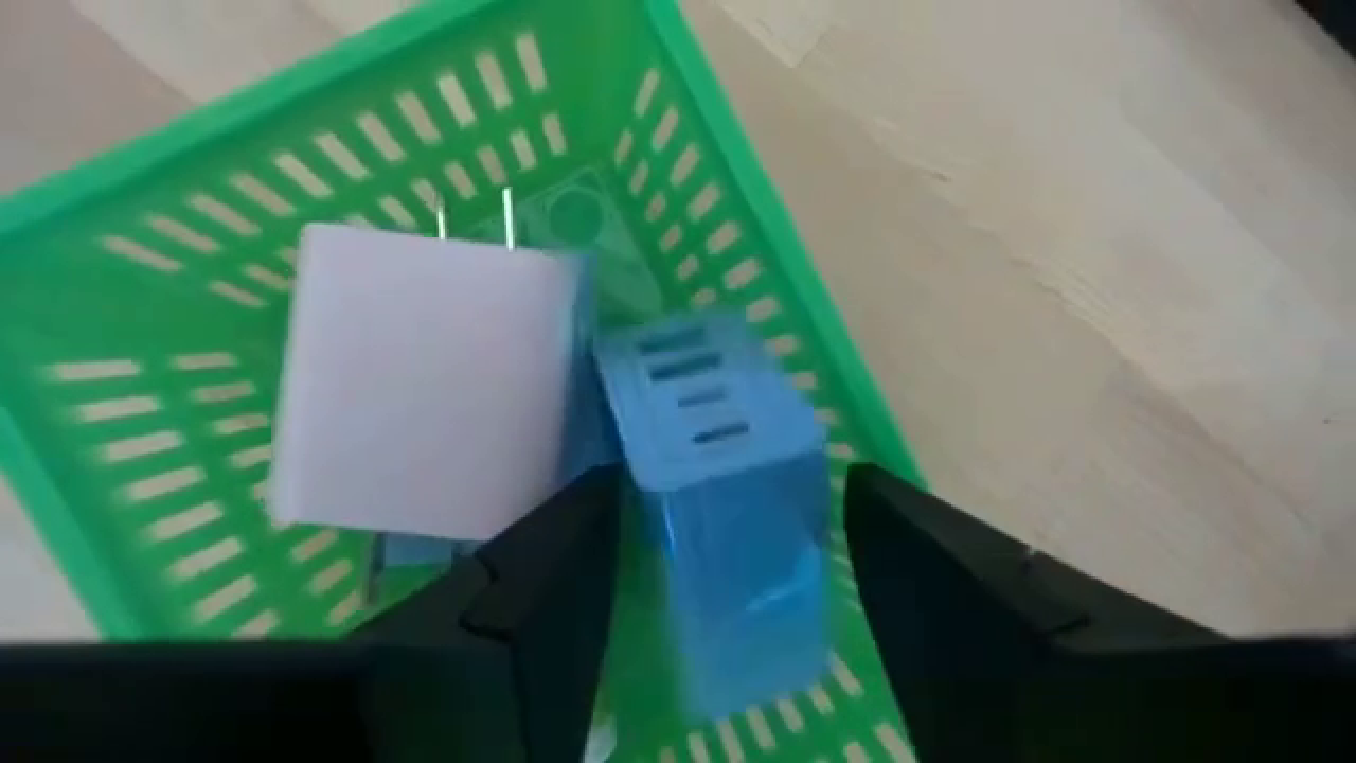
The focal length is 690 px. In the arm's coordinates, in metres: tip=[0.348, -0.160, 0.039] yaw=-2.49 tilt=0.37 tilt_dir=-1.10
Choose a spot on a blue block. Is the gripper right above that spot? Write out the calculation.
Blue block: at (717, 509)
Spot straight below the gripper: (741, 494)
Error right in the picture ≈ -0.006 m
Error up in the picture ≈ 0.001 m
Picture right, in the arm's axes = (cos(yaw), sin(yaw)) = (cos(-2.49), sin(-2.49)) = (-0.795, -0.606)
Picture up, in the arm's axes = (-sin(yaw), cos(yaw)) = (0.606, -0.795)
Move = error right × picture right + error up × picture up = -0.006 × (-0.795, -0.606) + 0.001 × (0.606, -0.795) = (0.005, 0.003) m
New position = tip + move = (0.348, -0.160) + (0.005, 0.003) = (0.353, -0.157) m
Length of the move = √(0.005² + 0.003²) = 0.006 m
Lined up (within 0.02 m)? 0.006 < 0.02, so yes
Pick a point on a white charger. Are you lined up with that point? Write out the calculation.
White charger: at (424, 403)
Spot straight below the gripper: (741, 494)
Error right in the picture ≈ -0.047 m
Error up in the picture ≈ 0.014 m
Picture right, in the arm's axes = (cos(yaw), sin(yaw)) = (cos(-2.49), sin(-2.49)) = (-0.795, -0.606)
Picture up, in the arm's axes = (-sin(yaw), cos(yaw)) = (0.606, -0.795)
Move = error right × picture right + error up × picture up = -0.047 × (-0.795, -0.606) + 0.014 × (0.606, -0.795) = (0.046, 0.017) m
New position = tip + move = (0.348, -0.160) + (0.046, 0.017) = (0.394, -0.143) m
Length of the move = √(0.046² + 0.017²) = 0.049 m
Lined up (within 0.02 m)? 0.049 ≥ 0.02, so no
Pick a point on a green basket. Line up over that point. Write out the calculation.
Green basket: at (721, 172)
Spot straight below the gripper: (741, 494)
Error right in the picture ≈ -0.004 m
Error up in the picture ≈ 0.051 m
Picture right, in the arm's axes = (cos(yaw), sin(yaw)) = (cos(-2.49), sin(-2.49)) = (-0.795, -0.606)
Picture up, in the arm's axes = (-sin(yaw), cos(yaw)) = (0.606, -0.795)
Move = error right × picture right + error up × picture up = -0.004 × (-0.795, -0.606) + 0.051 × (0.606, -0.795) = (0.034, -0.038) m
New position = tip + move = (0.348, -0.160) + (0.034, -0.038) = (0.382, -0.198) m
Length of the move = √(0.034² + (-0.038)²) = 0.051 m
Lined up already (within 0.02 m)? 0.051 ≥ 0.02, so no
